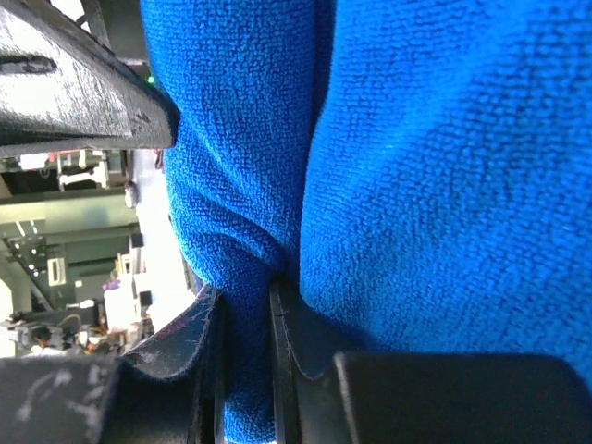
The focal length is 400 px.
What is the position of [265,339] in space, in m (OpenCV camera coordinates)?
(-0.010, 0.037, 0.126)

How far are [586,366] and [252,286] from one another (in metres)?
0.08

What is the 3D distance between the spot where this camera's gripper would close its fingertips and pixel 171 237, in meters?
0.35

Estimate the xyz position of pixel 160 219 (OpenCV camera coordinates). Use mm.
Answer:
(-186, -3, 536)

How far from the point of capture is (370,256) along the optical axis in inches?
3.89

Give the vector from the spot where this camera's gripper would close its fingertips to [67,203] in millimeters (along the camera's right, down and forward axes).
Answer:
(-2184, -205, 3537)

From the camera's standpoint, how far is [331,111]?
101 mm

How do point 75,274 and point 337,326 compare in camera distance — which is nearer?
point 337,326

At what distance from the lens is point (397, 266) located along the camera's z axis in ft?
0.31

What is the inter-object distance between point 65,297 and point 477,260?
455.5cm

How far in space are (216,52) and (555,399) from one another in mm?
91

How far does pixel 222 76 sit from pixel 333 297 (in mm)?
64

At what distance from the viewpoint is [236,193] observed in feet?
0.38

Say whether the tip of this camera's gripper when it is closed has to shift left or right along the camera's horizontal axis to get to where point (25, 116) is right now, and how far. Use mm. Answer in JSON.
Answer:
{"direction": "left", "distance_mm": 63}

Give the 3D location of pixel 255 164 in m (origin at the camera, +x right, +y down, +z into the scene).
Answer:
(-0.011, -0.016, 0.109)

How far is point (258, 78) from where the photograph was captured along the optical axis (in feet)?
0.32

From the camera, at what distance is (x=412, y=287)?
9.4 centimetres

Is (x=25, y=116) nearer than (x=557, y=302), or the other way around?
(x=557, y=302)

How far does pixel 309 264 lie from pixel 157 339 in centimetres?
4.9

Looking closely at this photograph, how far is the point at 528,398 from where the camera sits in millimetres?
33

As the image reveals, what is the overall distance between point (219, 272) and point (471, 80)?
8.3 centimetres

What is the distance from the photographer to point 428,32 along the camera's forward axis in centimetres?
7.9

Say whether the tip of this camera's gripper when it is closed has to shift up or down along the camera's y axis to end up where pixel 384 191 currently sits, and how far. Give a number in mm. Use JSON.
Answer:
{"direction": "up", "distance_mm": 28}

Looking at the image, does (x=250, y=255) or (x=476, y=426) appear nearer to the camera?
(x=476, y=426)

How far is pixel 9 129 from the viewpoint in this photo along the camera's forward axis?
113 mm

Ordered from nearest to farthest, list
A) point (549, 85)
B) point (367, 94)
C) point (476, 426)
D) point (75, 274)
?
point (476, 426) < point (549, 85) < point (367, 94) < point (75, 274)

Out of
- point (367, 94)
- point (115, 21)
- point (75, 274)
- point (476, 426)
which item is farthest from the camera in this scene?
point (75, 274)
